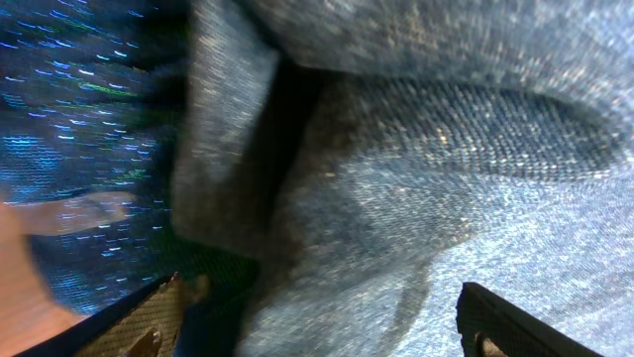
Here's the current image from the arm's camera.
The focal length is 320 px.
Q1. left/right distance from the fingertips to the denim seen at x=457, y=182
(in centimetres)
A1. right 2.9

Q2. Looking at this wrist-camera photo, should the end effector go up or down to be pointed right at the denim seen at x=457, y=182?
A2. up

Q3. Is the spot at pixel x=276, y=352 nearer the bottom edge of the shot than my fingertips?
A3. yes

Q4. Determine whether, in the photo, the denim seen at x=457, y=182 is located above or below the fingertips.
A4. above

